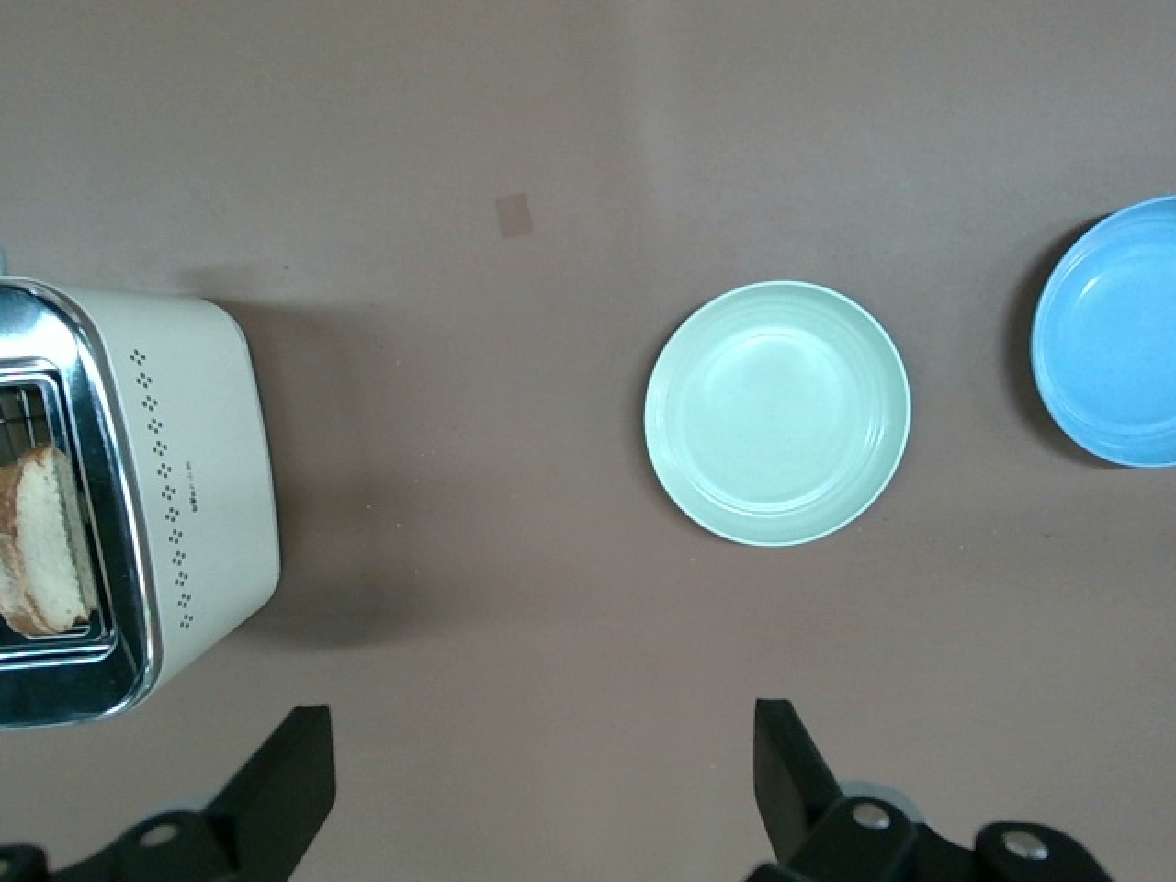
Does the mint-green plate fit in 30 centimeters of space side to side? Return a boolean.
true
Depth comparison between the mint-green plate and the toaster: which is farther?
the mint-green plate
